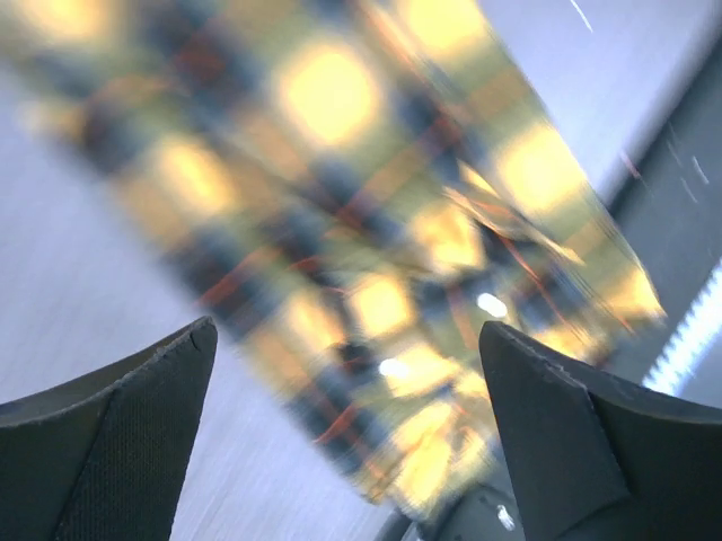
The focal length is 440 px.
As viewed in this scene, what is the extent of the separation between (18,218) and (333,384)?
256 mm

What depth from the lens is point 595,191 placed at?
0.354 metres

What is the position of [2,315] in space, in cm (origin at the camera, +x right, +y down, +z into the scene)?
(-25.9, 3.0, 31.6)

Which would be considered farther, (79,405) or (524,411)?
(524,411)

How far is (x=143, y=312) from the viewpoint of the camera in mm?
327

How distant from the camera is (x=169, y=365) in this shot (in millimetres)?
111

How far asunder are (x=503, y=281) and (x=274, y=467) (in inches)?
9.34

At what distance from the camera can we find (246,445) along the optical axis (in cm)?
35.0

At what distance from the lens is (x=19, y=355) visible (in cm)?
32.1

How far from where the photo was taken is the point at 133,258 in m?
0.321

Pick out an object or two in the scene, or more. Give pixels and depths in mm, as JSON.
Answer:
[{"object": "blurred shirt", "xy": [372, 225], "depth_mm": 320}]

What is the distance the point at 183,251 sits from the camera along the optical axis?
31.9cm

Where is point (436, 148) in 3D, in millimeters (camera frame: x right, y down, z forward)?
(53, -90, 318)

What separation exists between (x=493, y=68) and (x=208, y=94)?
7.86 inches

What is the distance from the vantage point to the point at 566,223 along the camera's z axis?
355 mm

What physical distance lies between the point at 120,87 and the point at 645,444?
33.1 centimetres

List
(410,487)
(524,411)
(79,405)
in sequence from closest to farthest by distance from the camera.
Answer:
(79,405)
(524,411)
(410,487)

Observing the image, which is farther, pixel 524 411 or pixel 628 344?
pixel 628 344
